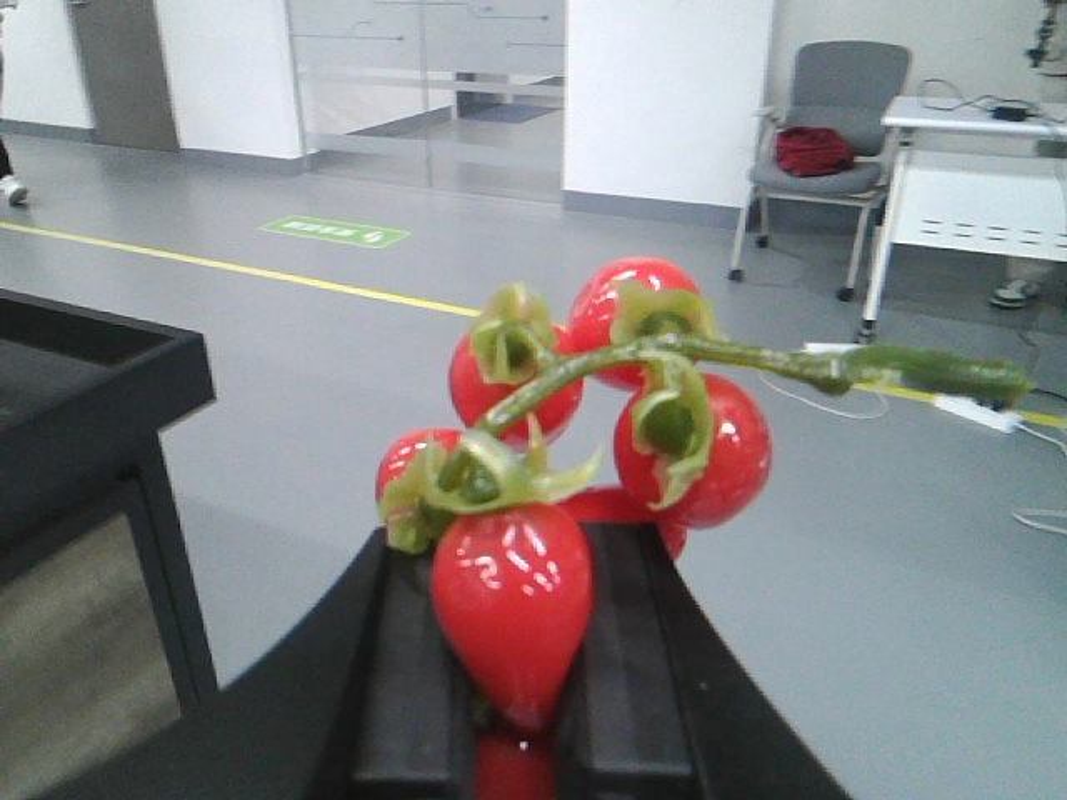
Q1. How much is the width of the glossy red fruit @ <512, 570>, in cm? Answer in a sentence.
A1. Measured across, the glossy red fruit @ <512, 570> comes to 1.6 centimetres.

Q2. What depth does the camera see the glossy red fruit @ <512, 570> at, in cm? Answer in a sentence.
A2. Measured from the camera, the glossy red fruit @ <512, 570> is 8.5 centimetres away.

